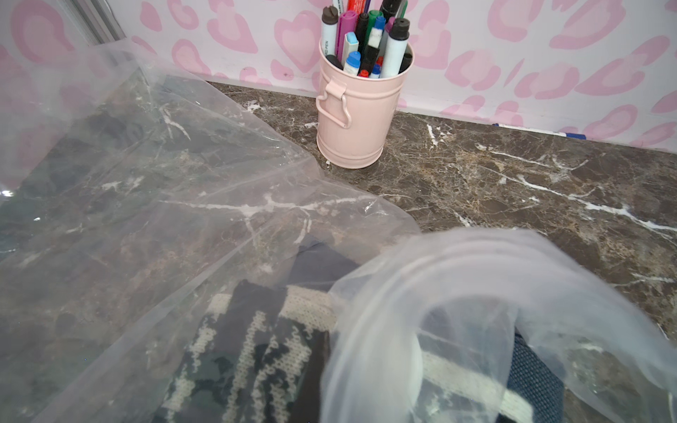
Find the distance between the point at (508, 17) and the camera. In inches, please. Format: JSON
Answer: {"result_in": 11.3}
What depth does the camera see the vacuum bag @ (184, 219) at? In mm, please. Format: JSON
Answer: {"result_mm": 257}
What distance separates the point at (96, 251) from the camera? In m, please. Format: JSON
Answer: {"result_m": 0.235}
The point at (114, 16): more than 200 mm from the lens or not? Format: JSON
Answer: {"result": true}
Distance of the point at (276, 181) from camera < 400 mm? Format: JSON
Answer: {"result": true}
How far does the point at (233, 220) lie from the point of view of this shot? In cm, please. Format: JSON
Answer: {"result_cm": 26.0}
